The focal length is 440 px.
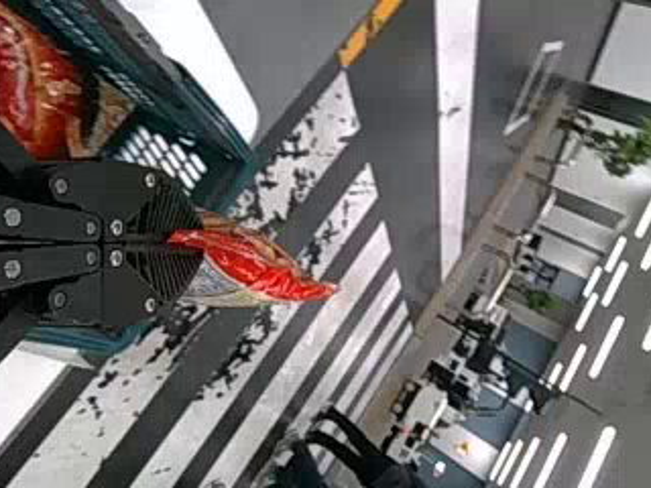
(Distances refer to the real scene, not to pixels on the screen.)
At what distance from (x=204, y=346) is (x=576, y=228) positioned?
45.707ft

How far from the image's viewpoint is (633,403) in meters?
4.986

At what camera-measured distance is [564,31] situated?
535.6 centimetres

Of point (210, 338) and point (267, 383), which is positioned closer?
point (210, 338)

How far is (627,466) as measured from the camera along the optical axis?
4250 mm

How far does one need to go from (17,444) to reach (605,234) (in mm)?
14687

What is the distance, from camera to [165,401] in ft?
6.829

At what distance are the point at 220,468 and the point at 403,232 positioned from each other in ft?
7.497

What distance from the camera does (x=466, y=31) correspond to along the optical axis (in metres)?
2.958

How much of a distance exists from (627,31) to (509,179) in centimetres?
437.7

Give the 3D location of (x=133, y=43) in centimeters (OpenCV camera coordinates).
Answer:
(-11.5, -12.1, 26.7)

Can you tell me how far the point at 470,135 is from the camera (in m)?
4.134

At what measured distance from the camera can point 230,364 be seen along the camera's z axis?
243.0 cm

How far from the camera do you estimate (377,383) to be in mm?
5826

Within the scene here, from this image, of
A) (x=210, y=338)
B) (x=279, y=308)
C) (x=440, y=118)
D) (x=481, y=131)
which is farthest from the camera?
(x=481, y=131)

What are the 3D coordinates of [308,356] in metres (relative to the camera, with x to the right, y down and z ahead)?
(-0.126, 0.853, 3.338)

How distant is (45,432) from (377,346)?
371.4 centimetres

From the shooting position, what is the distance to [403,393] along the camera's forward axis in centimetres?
707.9

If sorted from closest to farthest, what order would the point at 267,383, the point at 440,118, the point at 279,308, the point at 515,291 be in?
the point at 279,308
the point at 267,383
the point at 440,118
the point at 515,291

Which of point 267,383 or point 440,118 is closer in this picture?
point 267,383

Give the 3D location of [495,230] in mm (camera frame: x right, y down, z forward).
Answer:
(2690, -208, 6871)

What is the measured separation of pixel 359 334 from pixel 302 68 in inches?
112.98

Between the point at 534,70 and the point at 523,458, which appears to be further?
the point at 523,458
